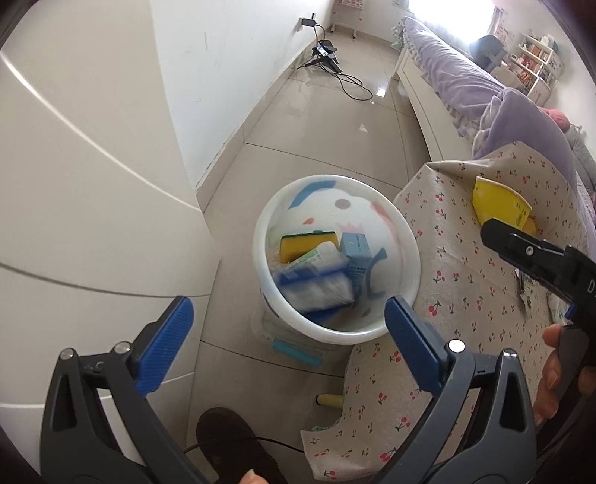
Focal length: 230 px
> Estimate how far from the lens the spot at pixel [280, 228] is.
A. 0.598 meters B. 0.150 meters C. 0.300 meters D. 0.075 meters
C
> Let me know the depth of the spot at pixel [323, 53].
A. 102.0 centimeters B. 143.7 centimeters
A
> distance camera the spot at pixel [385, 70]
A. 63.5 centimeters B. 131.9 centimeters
B
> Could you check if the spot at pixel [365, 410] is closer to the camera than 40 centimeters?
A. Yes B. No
A
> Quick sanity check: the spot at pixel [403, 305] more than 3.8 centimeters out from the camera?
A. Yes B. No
A
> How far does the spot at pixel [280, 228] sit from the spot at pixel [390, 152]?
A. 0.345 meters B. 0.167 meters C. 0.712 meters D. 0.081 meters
C
